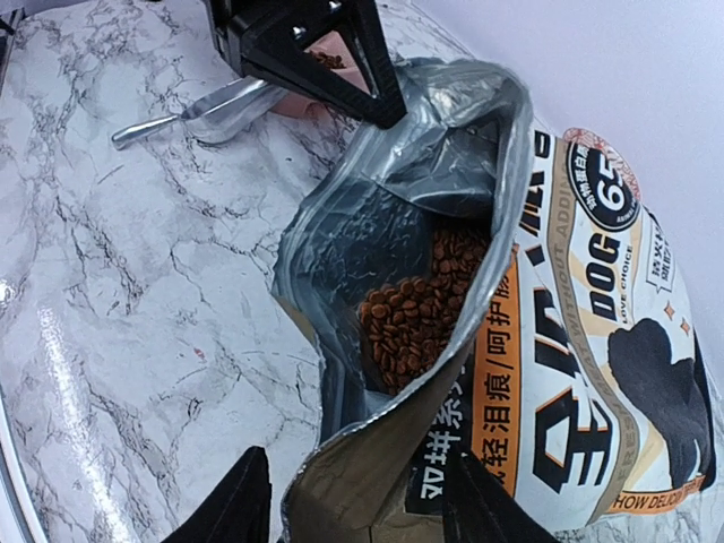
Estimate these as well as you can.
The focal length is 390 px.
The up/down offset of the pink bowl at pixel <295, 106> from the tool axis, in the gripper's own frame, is 7.3 cm up.
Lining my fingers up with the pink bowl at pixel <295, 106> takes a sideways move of 5.6 cm to the left.
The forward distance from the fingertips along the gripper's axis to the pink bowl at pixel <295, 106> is 33.6 cm.
